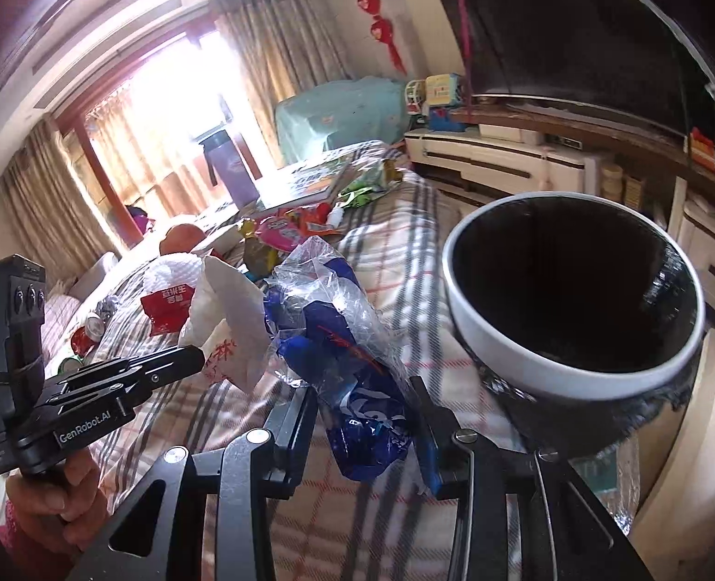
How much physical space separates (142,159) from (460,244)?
4.085 m

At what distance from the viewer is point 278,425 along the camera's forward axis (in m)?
0.081

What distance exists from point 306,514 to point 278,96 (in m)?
2.728

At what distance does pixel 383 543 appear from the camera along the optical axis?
0.089m

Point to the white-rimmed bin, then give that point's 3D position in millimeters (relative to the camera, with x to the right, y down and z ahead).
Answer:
(571, 297), at (215, 3, 228)

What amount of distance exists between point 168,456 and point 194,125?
398.7 centimetres

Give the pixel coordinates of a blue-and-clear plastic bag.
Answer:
(339, 343)

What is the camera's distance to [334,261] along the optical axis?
5.12 inches

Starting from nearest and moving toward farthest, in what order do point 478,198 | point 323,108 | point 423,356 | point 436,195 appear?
point 423,356 → point 436,195 → point 478,198 → point 323,108

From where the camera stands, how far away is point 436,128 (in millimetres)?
1394

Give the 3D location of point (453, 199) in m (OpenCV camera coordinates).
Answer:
(0.496, -0.476, 1.370)

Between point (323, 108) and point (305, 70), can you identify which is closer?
point (323, 108)

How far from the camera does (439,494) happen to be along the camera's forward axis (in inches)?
2.42

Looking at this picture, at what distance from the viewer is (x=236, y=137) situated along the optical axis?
7.145 ft

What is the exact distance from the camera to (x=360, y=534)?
0.096 meters

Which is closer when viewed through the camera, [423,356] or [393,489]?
[393,489]

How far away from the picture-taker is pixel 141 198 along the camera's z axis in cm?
281.1

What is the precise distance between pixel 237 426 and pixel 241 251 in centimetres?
28.7

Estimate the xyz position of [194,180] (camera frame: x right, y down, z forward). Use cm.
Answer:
(-214.6, -148.4, 312.2)
